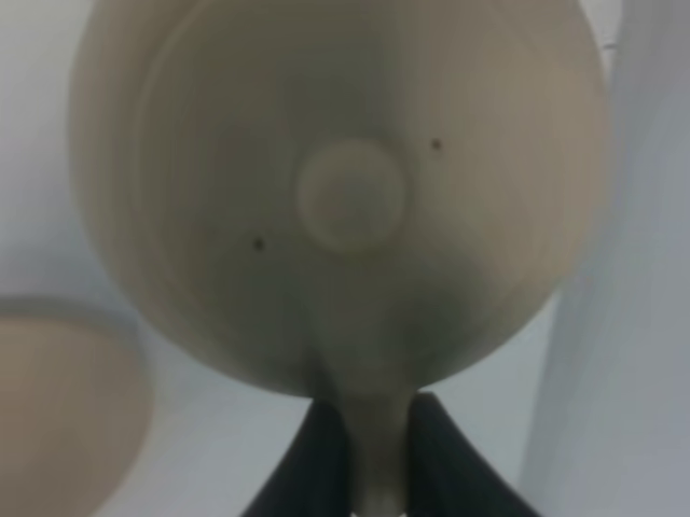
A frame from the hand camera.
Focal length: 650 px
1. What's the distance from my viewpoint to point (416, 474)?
98 millimetres or so.
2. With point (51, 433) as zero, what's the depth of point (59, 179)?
Around -42 millimetres, I think.
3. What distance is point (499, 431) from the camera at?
It's 465 millimetres away.
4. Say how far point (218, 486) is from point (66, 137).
That's roughly 191 millimetres.
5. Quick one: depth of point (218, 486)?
The camera is 315 millimetres from point (218, 486).
